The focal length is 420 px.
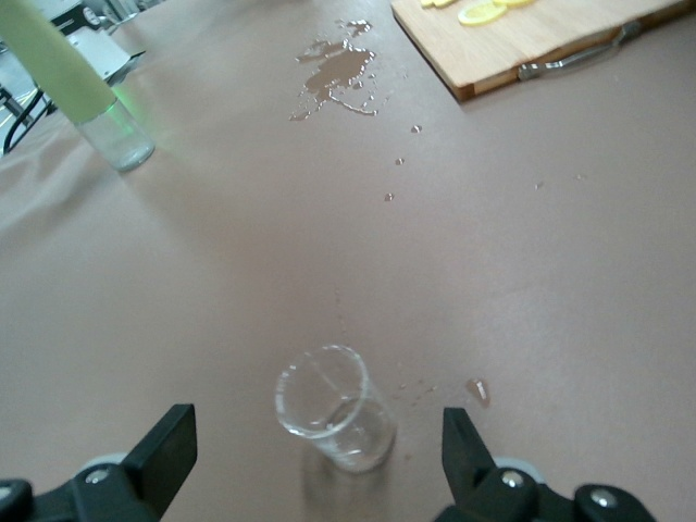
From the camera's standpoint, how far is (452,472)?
0.134 m

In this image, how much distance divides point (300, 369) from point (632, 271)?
0.712ft

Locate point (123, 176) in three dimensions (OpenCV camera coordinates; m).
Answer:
(-0.334, -0.126, 0.613)

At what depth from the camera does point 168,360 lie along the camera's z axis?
33.7cm

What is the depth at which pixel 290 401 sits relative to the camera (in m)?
0.272

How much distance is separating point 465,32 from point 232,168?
0.324 meters

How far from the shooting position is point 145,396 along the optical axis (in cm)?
32.0

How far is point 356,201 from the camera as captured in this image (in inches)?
15.18

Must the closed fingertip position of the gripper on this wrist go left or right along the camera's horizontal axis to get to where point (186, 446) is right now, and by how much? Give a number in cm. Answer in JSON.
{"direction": "left", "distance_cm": 4.5}

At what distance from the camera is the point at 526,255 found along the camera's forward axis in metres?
0.284

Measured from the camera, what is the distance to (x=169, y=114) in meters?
0.721

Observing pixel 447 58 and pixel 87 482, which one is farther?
pixel 447 58

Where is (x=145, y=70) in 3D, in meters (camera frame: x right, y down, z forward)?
(-0.484, -0.454, 0.981)

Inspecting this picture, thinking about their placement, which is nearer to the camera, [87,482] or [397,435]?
[87,482]

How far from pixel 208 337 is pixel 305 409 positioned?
0.117 metres

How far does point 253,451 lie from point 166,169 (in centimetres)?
44.7

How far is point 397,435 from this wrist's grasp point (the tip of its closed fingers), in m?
0.089

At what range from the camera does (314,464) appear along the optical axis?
24.1cm

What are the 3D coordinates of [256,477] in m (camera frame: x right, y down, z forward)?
(-0.056, 0.128, 0.248)

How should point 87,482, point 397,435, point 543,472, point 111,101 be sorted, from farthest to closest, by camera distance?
point 111,101, point 397,435, point 543,472, point 87,482

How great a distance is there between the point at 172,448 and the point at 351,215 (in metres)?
0.271

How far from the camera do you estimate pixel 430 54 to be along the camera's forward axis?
1.614 ft

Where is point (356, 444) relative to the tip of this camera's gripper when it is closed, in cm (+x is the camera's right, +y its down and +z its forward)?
(1.4, 4.4, 7.7)

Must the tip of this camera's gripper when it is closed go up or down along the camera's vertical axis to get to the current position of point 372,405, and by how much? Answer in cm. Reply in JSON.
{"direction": "down", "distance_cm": 2.6}

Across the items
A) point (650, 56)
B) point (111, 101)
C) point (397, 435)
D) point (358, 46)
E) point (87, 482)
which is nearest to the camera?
point (87, 482)

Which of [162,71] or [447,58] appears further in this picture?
[162,71]

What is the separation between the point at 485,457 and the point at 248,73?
2.420 feet
